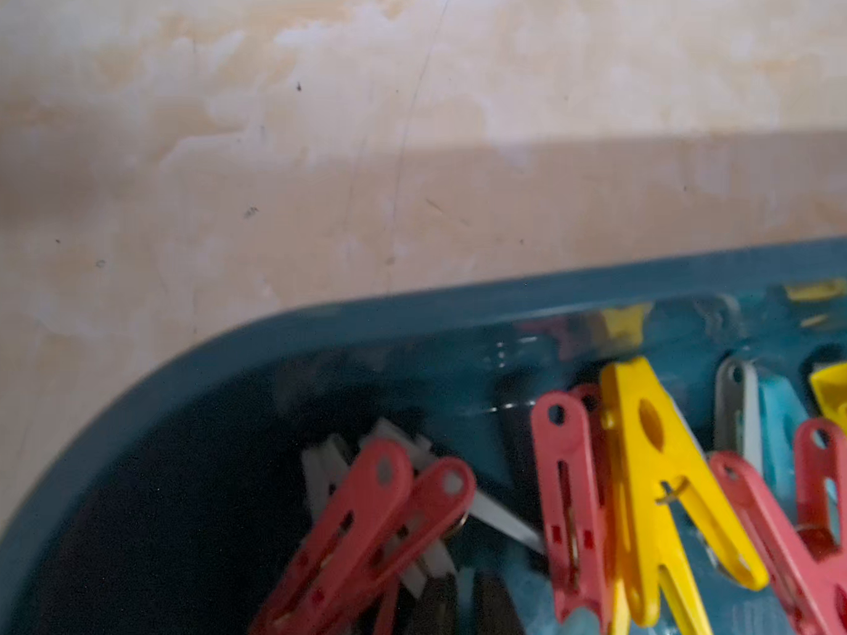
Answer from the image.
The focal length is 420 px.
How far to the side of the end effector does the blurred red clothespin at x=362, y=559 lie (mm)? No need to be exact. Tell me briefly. About 20 mm to the left, I think.
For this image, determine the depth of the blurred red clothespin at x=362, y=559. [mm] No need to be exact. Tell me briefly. Maybe 85 mm.
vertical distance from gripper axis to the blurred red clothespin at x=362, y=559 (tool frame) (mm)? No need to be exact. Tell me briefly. Go 16 mm up.
